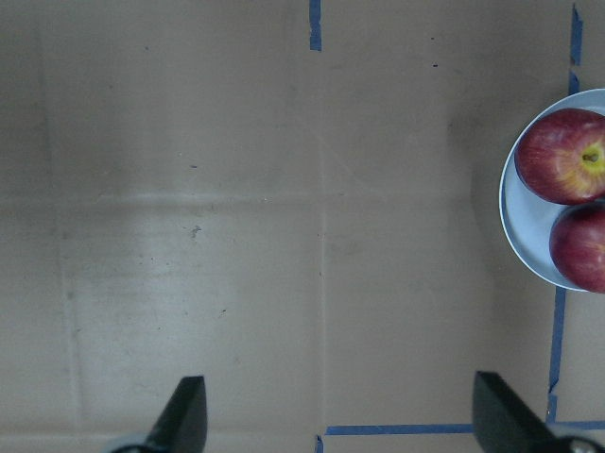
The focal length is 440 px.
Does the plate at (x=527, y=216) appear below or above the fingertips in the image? Above
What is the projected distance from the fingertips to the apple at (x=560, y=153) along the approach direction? ~18.7 cm
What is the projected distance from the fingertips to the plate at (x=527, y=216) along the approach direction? ~25.0 cm
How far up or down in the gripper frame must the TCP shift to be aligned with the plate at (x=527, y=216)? 4.5 cm up
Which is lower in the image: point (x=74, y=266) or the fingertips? The fingertips
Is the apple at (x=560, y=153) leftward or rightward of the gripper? Right
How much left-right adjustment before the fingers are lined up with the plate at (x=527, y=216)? 19.4 cm right
